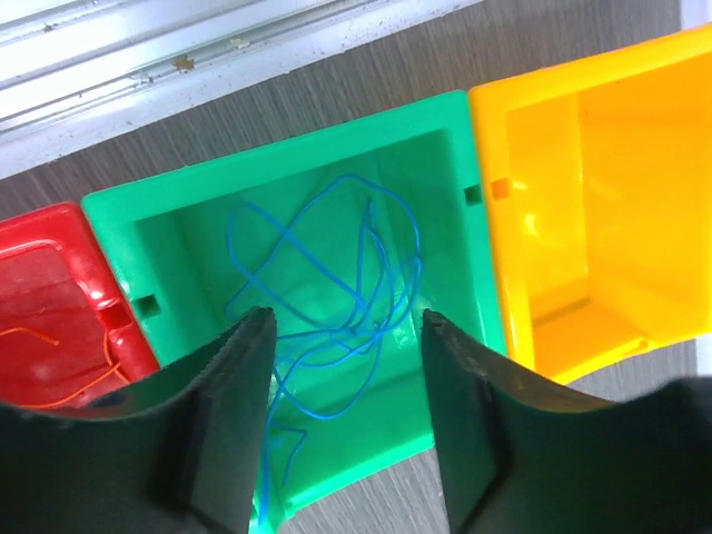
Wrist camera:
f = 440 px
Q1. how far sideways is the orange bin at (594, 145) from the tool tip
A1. 13.4 centimeters to the right

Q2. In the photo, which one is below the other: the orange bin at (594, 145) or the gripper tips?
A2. the gripper tips

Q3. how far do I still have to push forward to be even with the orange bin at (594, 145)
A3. about 12.1 centimeters

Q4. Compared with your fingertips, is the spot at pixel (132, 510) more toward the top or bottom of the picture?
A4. bottom

